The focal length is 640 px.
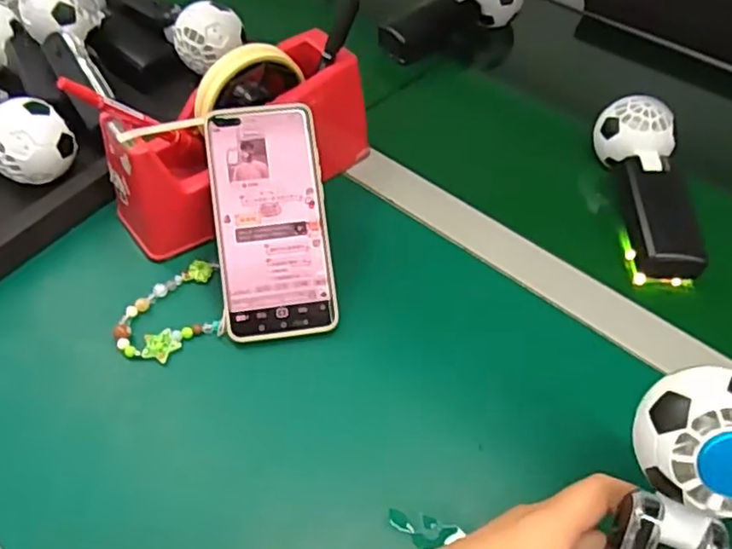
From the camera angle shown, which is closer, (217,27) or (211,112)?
(211,112)

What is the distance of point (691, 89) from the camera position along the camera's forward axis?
74.3 centimetres

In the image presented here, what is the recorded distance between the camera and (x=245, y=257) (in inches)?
17.22

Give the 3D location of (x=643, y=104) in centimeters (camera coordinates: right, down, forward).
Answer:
(22.8, -14.0, 52.8)

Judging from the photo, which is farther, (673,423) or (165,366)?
(165,366)

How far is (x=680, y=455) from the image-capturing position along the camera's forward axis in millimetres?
270

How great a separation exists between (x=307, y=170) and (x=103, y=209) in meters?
0.184

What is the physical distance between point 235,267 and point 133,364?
93 millimetres

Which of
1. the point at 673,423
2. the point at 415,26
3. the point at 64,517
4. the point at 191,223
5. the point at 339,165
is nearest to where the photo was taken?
the point at 673,423

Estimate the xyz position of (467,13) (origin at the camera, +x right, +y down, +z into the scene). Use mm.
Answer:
(110, -282, 693)

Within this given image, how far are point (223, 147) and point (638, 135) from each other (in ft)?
1.085

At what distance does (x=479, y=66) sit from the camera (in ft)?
2.407

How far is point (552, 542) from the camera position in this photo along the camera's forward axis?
0.293 m

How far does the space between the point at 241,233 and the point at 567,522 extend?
0.268 meters

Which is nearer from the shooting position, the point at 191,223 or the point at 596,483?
the point at 596,483

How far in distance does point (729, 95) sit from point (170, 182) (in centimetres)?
64.9

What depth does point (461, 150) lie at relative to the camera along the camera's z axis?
2.404 ft

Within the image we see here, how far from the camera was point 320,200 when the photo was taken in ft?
1.467

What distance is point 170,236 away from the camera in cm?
47.3

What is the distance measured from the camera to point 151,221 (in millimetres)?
462

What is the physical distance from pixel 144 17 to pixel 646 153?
1.539 ft

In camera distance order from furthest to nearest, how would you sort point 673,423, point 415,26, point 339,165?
point 415,26
point 339,165
point 673,423

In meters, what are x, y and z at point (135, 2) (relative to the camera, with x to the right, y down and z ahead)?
(-0.217, -0.256, 0.604)
